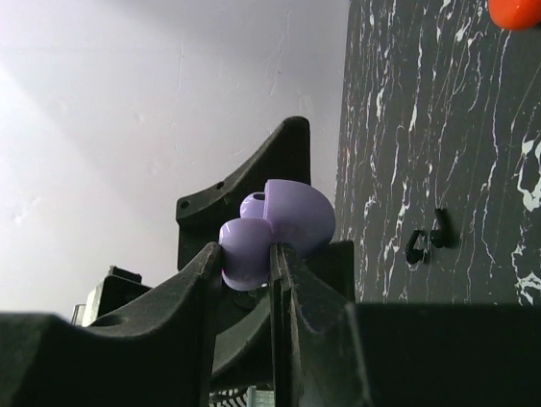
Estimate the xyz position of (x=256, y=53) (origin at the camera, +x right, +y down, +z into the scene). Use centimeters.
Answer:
(-2.8, -29.4, 74.3)

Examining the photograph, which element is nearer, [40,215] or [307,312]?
[307,312]

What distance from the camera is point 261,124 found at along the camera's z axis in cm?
78.4

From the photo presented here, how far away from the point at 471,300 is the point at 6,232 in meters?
0.950

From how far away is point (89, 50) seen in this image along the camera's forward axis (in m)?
0.737

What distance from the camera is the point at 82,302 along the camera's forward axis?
90.3 cm

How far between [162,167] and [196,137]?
0.329 feet

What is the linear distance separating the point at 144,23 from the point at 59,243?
1.710 ft

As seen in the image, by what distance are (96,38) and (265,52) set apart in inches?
13.04

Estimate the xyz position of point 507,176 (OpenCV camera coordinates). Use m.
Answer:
(0.144, -0.016, 0.229)

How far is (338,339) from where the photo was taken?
0.041 m

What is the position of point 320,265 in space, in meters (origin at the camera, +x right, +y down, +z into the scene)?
(0.021, 0.026, 0.160)

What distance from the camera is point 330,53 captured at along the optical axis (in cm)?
74.2

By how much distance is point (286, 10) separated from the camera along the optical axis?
720 millimetres

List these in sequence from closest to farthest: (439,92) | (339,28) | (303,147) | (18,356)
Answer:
(18,356) < (303,147) < (439,92) < (339,28)

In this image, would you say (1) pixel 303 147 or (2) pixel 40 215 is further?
(2) pixel 40 215

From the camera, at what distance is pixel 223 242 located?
0.147m

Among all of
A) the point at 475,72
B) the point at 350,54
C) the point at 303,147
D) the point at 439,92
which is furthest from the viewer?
the point at 350,54

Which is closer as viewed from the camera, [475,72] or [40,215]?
[475,72]

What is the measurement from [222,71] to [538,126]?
0.639m

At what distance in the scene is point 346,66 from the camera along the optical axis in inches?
28.16

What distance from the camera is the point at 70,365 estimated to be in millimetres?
36

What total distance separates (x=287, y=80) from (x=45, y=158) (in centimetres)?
54.0
